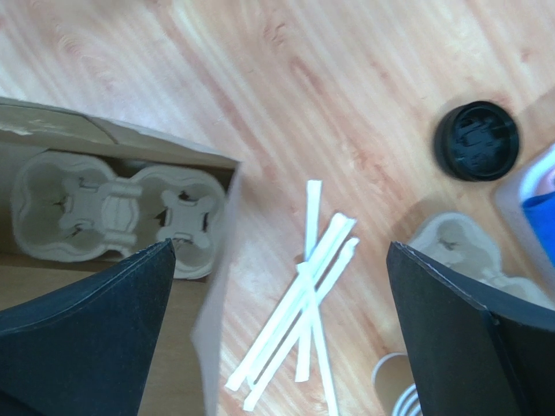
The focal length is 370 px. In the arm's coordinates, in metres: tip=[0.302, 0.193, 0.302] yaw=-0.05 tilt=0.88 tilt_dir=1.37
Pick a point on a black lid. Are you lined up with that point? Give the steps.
Black lid: at (477, 139)
Spot straight below the gripper: (239, 218)
Offset right in the picture ≈ 0.273 m
Offset up in the picture ≈ 0.090 m
Picture right, in the arm's axes = (cos(yaw), sin(yaw)) = (cos(-0.05), sin(-0.05)) = (0.999, -0.050)
Picture up, in the arm's axes = (-sin(yaw), cos(yaw)) = (0.050, 0.999)
Move = offset right · picture right + offset up · picture up = 0.273 · (0.999, -0.050) + 0.090 · (0.050, 0.999) = (0.277, 0.076) m
Target = tip + move = (0.302, 0.193) + (0.277, 0.076) = (0.579, 0.269) m
Length of the move = √(0.277² + 0.076²) = 0.287 m
Lined up (within 0.02 m)? 0.287 ≥ 0.02, so no
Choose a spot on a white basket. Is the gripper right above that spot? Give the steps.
White basket: at (515, 189)
Spot straight below the gripper: (239, 218)
Offset right in the picture ≈ 0.280 m
Offset up in the picture ≈ 0.030 m
Picture right, in the arm's axes = (cos(yaw), sin(yaw)) = (cos(-0.05), sin(-0.05)) = (0.999, -0.050)
Picture up, in the arm's axes = (-sin(yaw), cos(yaw)) = (0.050, 0.999)
Move = offset right · picture right + offset up · picture up = 0.280 · (0.999, -0.050) + 0.030 · (0.050, 0.999) = (0.281, 0.016) m
Target = tip + move = (0.302, 0.193) + (0.281, 0.016) = (0.583, 0.209) m
Length of the move = √(0.281² + 0.016²) = 0.281 m
Lined up (within 0.02 m)? 0.281 ≥ 0.02, so no
